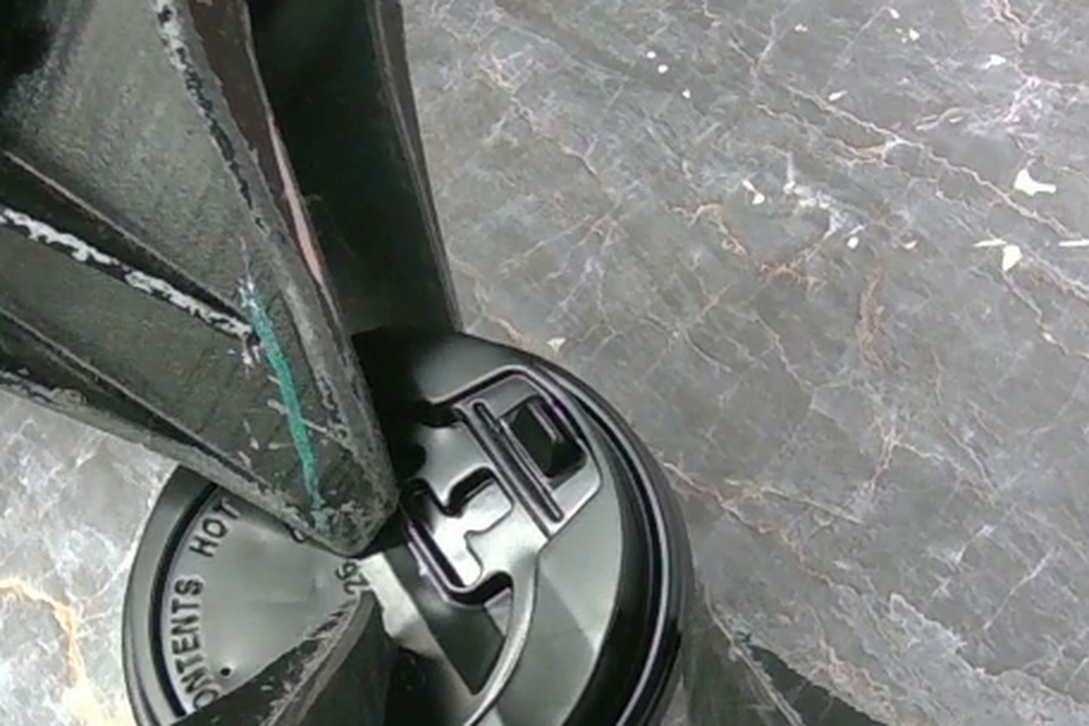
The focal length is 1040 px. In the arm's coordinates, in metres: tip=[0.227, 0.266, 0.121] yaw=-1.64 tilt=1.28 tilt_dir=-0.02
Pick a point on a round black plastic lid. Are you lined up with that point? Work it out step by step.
Round black plastic lid: at (524, 571)
Spot straight below the gripper: (533, 620)
Gap right in the picture ≈ -0.002 m
Gap up in the picture ≈ 0.008 m
Picture right, in the arm's axes = (cos(yaw), sin(yaw)) = (cos(-1.64), sin(-1.64)) = (-0.069, -0.998)
Picture up, in the arm's axes = (-sin(yaw), cos(yaw)) = (0.998, -0.069)
Move = gap right · picture right + gap up · picture up = -0.002 · (-0.069, -0.998) + 0.008 · (0.998, -0.069) = (0.008, 0.001) m
Target = tip + move = (0.227, 0.266) + (0.008, 0.001) = (0.235, 0.267) m
Length of the move = √(0.008² + 0.001²) = 0.008 m
Lined up (within 0.02 m)? 0.008 < 0.02, so yes
